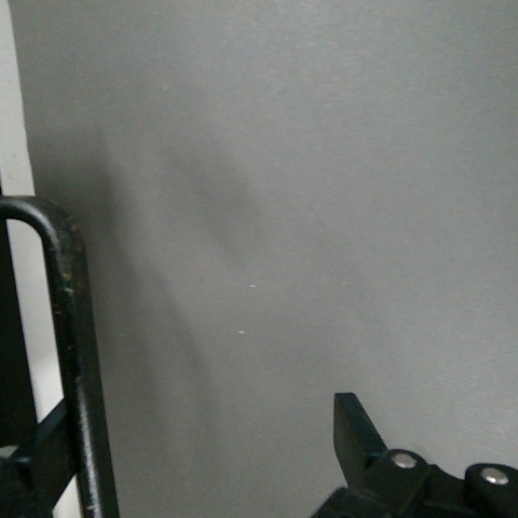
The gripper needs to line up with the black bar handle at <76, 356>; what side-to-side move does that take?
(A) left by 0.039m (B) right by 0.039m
(A)
